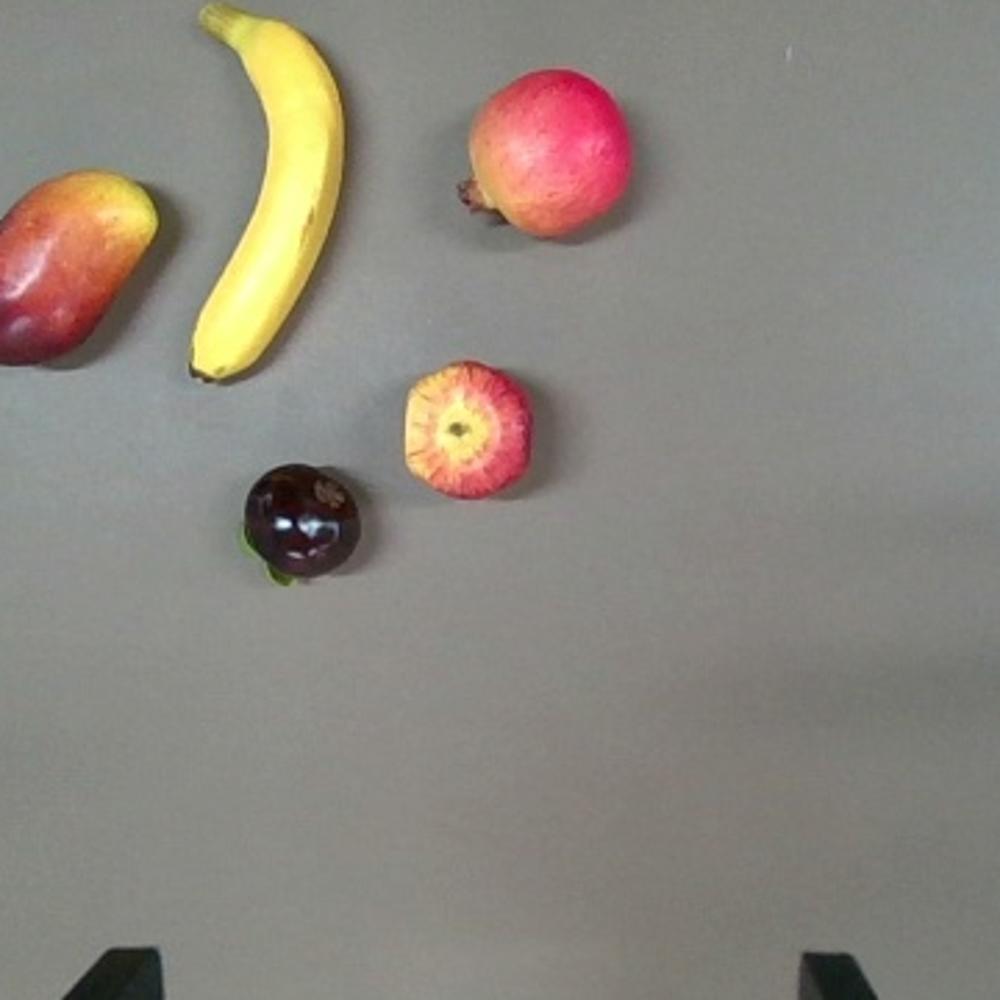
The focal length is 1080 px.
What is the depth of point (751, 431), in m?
0.586
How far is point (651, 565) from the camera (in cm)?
60.0
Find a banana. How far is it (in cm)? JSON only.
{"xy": [256, 290], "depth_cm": 54.7}
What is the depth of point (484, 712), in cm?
61.8
